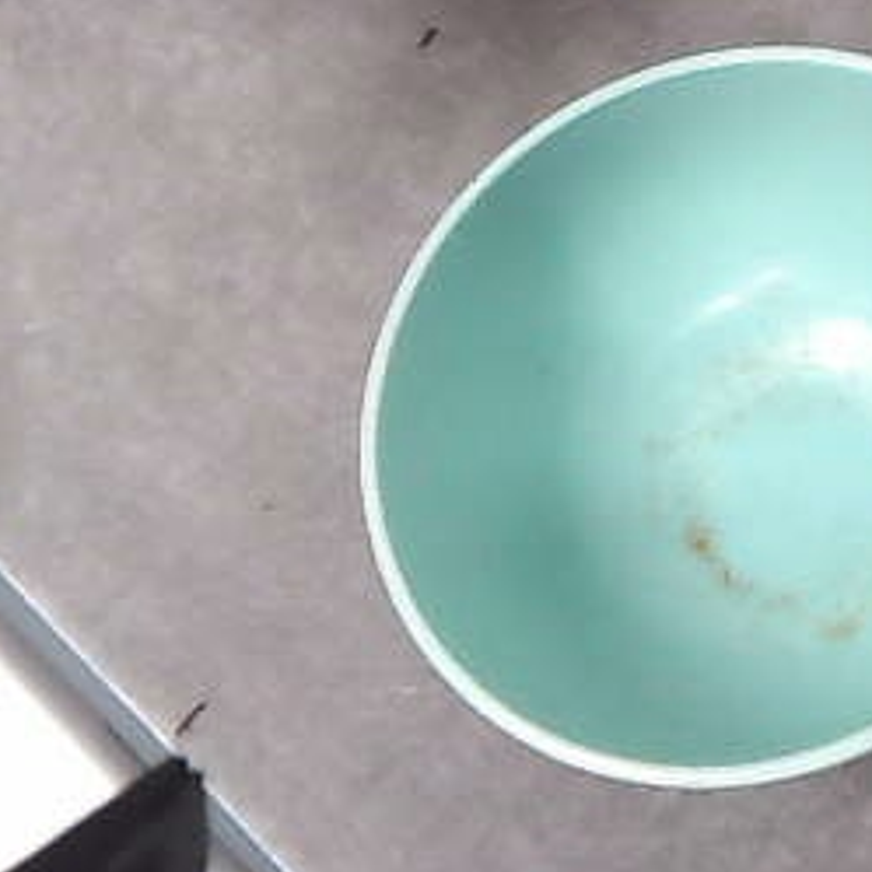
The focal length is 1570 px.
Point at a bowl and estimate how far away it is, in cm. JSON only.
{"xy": [744, 439], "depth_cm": 29.8}
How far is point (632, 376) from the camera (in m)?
0.303
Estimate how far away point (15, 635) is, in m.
0.347
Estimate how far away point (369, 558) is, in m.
0.320
